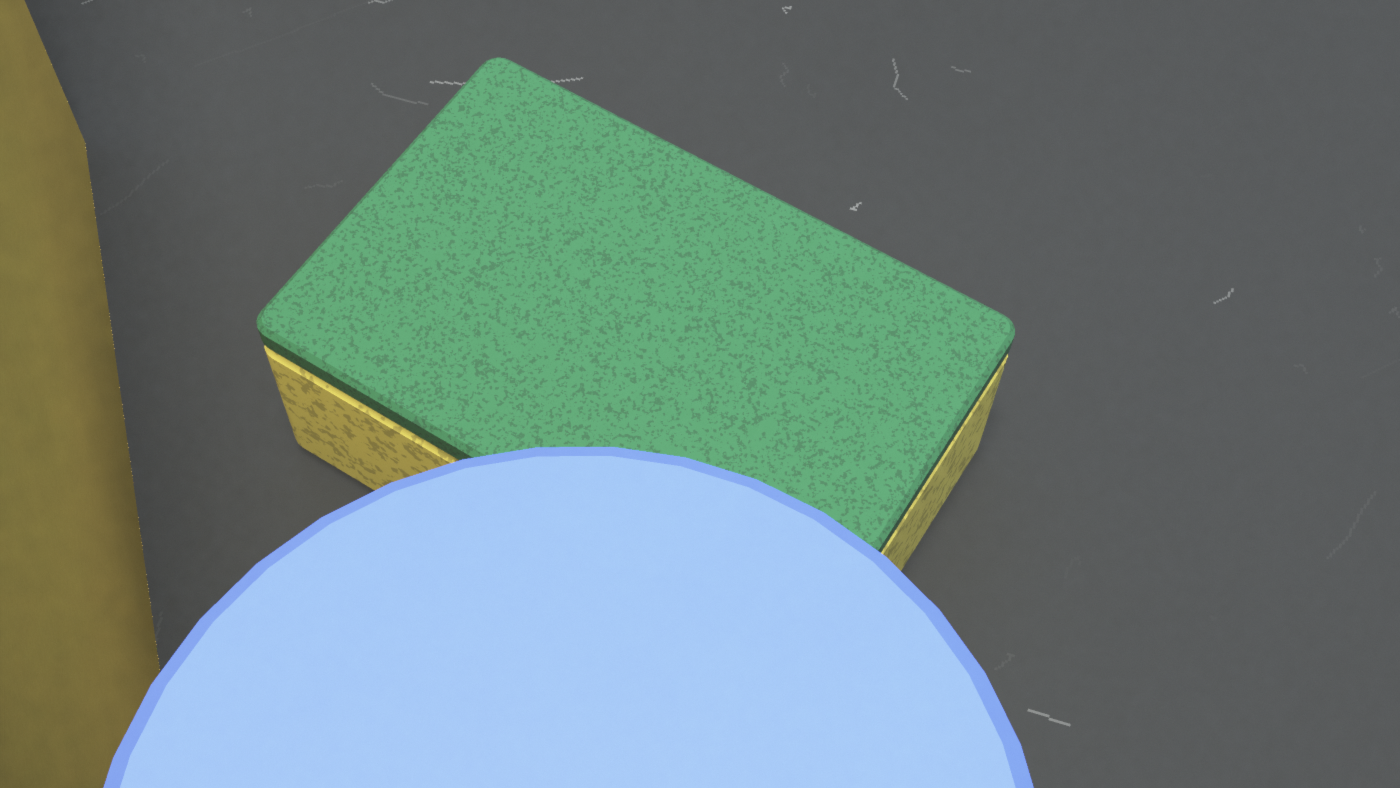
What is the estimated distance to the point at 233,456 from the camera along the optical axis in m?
0.33

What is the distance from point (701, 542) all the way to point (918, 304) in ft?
0.48

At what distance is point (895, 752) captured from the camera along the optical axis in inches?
5.96

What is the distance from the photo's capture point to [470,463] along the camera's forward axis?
0.17m

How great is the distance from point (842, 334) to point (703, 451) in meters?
0.03

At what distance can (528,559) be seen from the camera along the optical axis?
0.522 ft

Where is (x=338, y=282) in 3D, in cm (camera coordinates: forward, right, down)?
(30.1, -5.9, -1.8)

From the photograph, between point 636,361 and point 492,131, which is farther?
point 492,131

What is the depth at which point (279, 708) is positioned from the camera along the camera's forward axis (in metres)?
0.15

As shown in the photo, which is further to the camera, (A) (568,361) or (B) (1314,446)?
(B) (1314,446)

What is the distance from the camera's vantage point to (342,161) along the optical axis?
364 mm

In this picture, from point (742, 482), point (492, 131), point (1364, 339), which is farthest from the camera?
point (1364, 339)

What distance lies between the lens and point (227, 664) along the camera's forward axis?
0.504ft

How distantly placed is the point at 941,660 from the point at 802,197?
0.707ft

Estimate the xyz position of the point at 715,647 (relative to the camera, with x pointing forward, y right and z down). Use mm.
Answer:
(156, 1, 21)

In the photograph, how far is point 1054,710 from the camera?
0.31 meters

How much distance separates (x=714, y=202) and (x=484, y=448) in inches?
2.35
